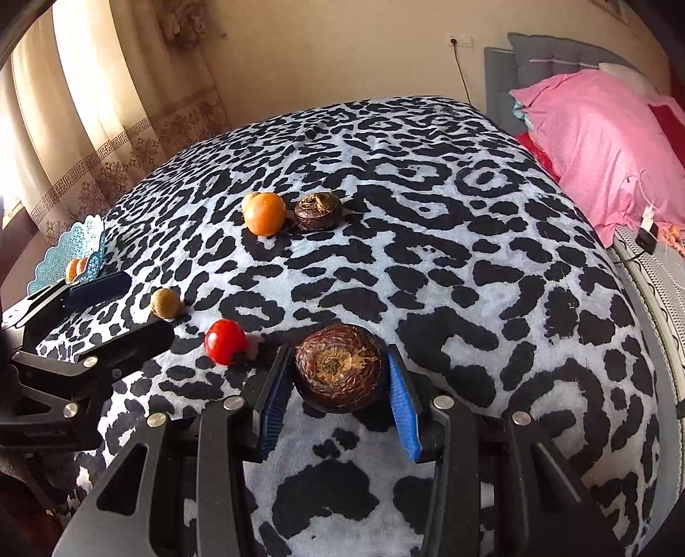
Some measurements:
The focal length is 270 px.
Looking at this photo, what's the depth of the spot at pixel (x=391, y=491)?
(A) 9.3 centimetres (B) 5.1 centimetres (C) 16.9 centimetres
(A)
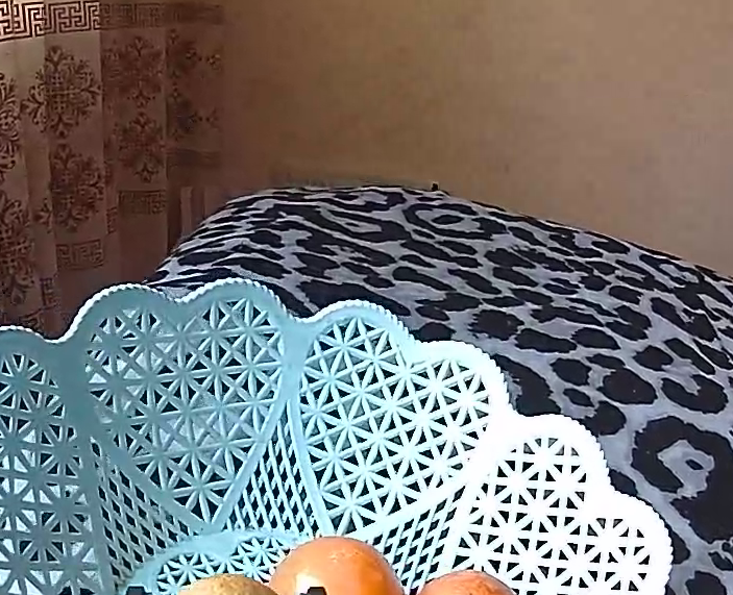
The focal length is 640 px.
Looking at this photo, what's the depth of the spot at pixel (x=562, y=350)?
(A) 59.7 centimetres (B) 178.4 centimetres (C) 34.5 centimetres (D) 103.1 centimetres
(C)
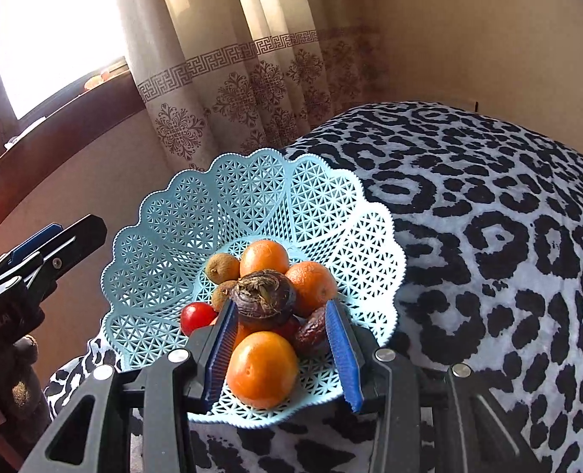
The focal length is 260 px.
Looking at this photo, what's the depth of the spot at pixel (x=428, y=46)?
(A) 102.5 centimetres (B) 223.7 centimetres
(A)
